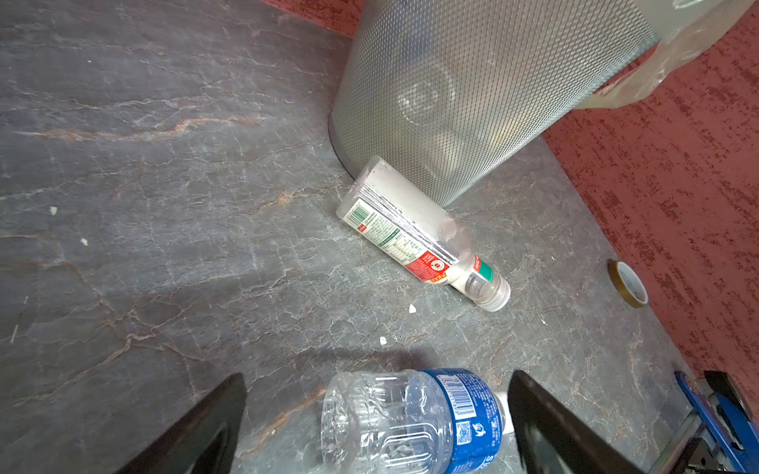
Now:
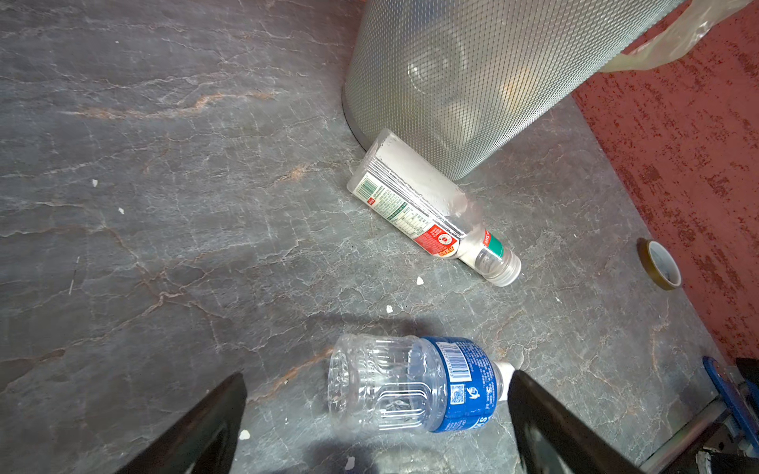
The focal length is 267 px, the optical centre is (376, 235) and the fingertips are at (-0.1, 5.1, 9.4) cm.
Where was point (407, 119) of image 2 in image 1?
[395, 147]
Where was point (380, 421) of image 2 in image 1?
[385, 471]
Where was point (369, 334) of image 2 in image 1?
[366, 371]
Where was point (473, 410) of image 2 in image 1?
[480, 449]
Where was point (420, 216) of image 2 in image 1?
[413, 242]
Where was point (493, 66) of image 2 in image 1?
[480, 101]
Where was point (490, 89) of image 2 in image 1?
[476, 120]
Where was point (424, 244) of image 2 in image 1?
[416, 271]
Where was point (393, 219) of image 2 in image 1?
[384, 245]
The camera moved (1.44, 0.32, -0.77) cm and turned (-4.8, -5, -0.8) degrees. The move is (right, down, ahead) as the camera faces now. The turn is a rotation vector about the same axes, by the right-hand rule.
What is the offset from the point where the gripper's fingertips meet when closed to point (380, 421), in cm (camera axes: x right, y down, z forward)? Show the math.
In image 1: (385, 471)
Lens distortion: small
Corrected for the turn = (385, 471) rotated by (4.8, 5, 0.8) degrees = (404, 435)
Parallax in x = 404 − 380 = 24 px
Pixels from centre = 404 − 376 = 28 px
Depth = (focal length × move right − pixels from centre × move ahead) ÷ parallax = (267 × 1.44 − 28 × (-0.77)) ÷ 24 = (384.48 − (-21.56)) ÷ 24 = 406.04 ÷ 24 = 16.9 cm
Right of the camera ≈ 0.3 cm
Down from the camera ≈ 11.0 cm
From the fingertips = (right, down, depth) − fingertips = (0.3, 11.0, 16.9) − (-0.1, 5.1, 9.4) = (0.4, 5.9, 7.5) cm
Between the fingers? no
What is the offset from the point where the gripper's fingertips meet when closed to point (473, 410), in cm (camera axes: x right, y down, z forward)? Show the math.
In image 1: (480, 449)
Lens distortion: small
Corrected for the turn = (480, 449) rotated by (4.8, 5, 0.8) degrees = (498, 423)
Parallax in x = 498 − 473 = 25 px
Pixels from centre = 498 − 376 = 122 px
Depth = (focal length × move right − pixels from centre × move ahead) ÷ parallax = (267 × 1.44 − 122 × (-0.77)) ÷ 25 = (384.48 − (-93.94)) ÷ 25 = 478.42 ÷ 25 = 19.1 cm
Right of the camera ≈ 6.9 cm
Down from the camera ≈ 11.8 cm
From the fingertips = (right, down, depth) − fingertips = (6.9, 11.8, 19.1) − (-0.1, 5.1, 9.4) = (7.0, 6.7, 9.7) cm
Between the fingers? no
